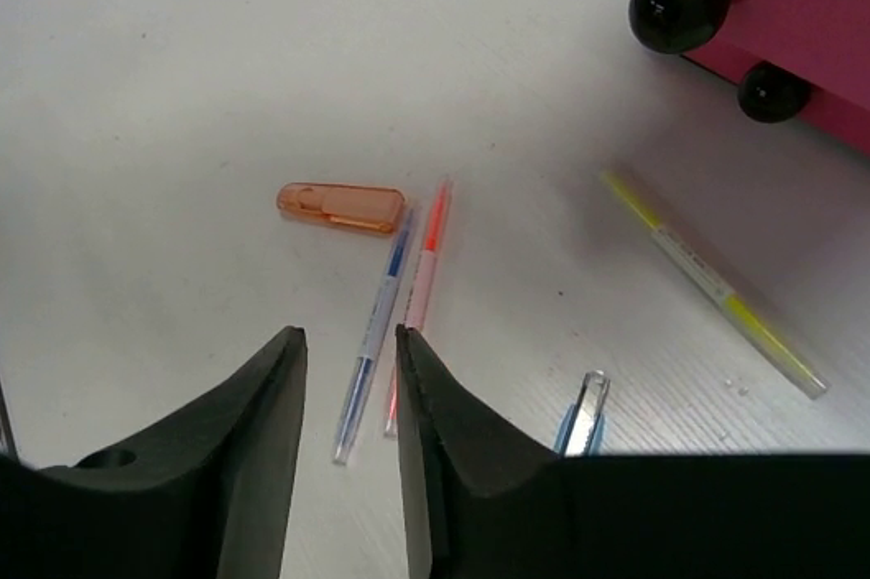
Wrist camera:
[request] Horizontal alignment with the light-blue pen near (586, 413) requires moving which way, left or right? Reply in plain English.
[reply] To center on the light-blue pen near (586, 413), the arm must translate right.
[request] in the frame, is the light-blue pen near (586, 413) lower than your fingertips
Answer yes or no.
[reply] Yes.
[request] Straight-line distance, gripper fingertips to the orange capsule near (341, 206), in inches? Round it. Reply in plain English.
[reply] Measured from the fingertips, the orange capsule near (341, 206) is 9 in away.
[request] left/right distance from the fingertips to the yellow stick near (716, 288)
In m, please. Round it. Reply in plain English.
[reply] The left-right offset of the yellow stick near (716, 288) with respect to the end effector is 0.16 m to the right.
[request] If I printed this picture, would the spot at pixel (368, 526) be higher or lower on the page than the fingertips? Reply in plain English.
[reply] The spot at pixel (368, 526) is lower in the picture.
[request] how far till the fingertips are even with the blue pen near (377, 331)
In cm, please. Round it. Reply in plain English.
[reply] In the pointing direction, the distance still to close between the jaws and the blue pen near (377, 331) is 11 cm.
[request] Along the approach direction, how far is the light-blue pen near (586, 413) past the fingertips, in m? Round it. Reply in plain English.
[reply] Moving straight along its axis, the tool tip reaches the level of the light-blue pen near (586, 413) after 0.05 m.
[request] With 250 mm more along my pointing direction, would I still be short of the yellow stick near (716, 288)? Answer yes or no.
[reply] No.
